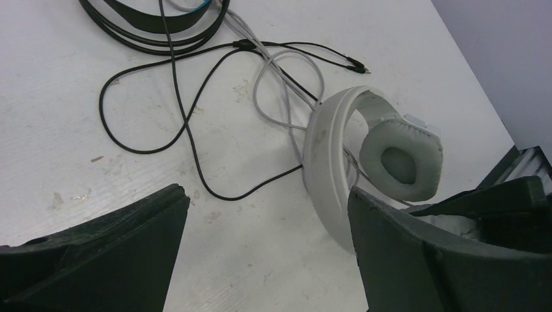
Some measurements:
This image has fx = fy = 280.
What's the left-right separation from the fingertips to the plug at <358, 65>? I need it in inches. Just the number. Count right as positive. 5.6
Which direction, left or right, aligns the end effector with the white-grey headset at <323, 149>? right
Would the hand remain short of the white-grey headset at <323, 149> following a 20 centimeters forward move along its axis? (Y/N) N
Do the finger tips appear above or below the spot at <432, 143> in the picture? below
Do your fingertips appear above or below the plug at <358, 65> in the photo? below
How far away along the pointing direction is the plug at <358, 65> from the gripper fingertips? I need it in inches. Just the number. 13.6
